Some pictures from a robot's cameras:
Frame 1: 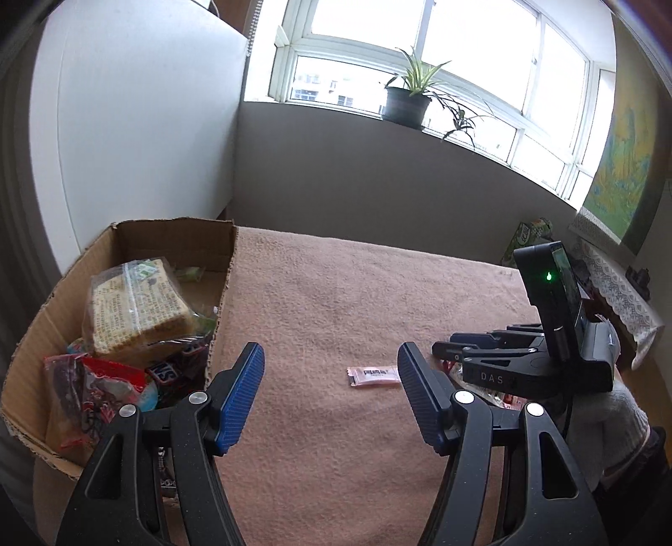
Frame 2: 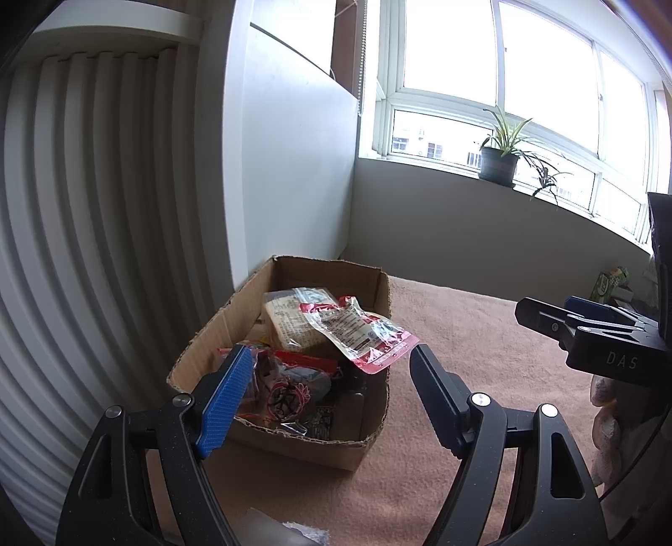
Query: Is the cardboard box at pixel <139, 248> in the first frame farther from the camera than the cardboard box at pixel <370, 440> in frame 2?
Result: Yep.
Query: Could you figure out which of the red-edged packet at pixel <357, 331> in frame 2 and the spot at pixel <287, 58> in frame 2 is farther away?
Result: The spot at pixel <287, 58> in frame 2.
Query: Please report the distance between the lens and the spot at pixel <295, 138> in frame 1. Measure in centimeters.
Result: Around 67.6 centimeters.
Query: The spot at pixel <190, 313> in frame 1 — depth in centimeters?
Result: Around 16.1 centimeters.
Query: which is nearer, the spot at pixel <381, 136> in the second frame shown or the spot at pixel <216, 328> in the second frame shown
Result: The spot at pixel <216, 328> in the second frame shown.
